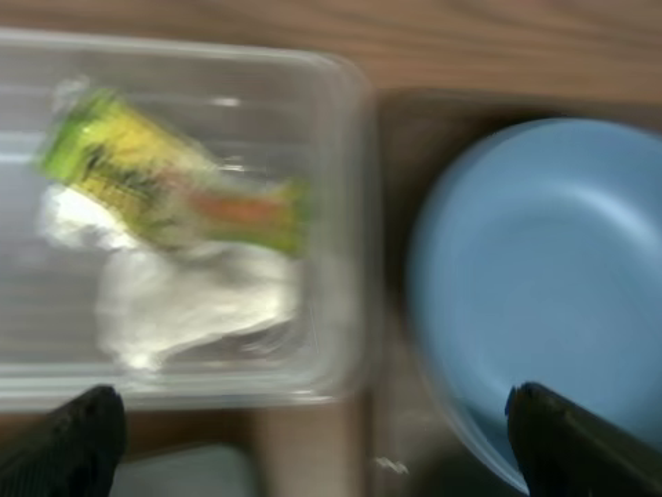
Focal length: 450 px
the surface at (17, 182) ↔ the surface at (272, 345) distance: 17.1 cm
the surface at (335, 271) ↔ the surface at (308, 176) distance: 6.0 cm
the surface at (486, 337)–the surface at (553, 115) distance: 16.2 cm
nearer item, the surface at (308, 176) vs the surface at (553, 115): the surface at (308, 176)
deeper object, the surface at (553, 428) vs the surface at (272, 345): the surface at (272, 345)
